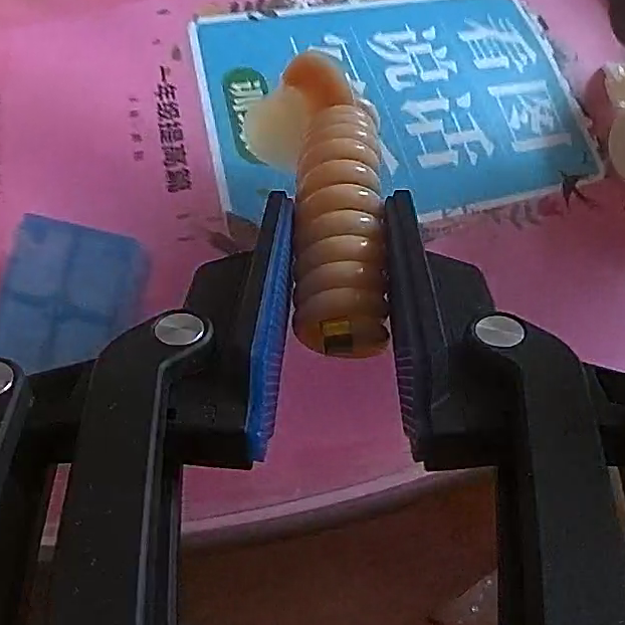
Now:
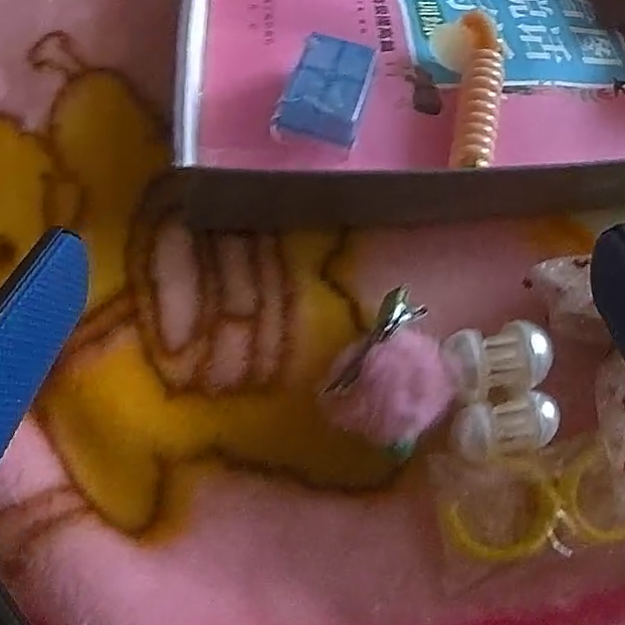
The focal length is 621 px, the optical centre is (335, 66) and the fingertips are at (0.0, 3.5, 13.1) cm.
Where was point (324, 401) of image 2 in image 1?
out of view
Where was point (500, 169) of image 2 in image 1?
[373, 479]
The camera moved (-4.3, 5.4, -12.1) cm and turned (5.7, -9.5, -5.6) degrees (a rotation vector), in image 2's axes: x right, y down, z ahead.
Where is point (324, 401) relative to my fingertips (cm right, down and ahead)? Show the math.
In image 1: out of view, so can't triangulate
Depth ≈ 16.0 cm
Right of the camera ≈ -0.3 cm
Down from the camera ≈ 9.7 cm
Offset = (right, down, depth) - fingertips = (-0.3, 9.7, 16.0) - (0.0, 3.5, 13.1) = (-0.3, 6.2, 2.9) cm
Between the fingers? no
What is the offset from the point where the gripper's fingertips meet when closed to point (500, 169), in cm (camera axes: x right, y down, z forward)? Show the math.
In image 1: (373, 479)
Lens distortion: too large to triangulate
Depth ≈ 19.9 cm
Right of the camera ≈ 5.5 cm
Down from the camera ≈ 3.4 cm
Offset = (right, down, depth) - fingertips = (5.5, 3.4, 19.9) - (0.0, 3.5, 13.1) = (5.5, -0.1, 6.8) cm
Between the fingers? no
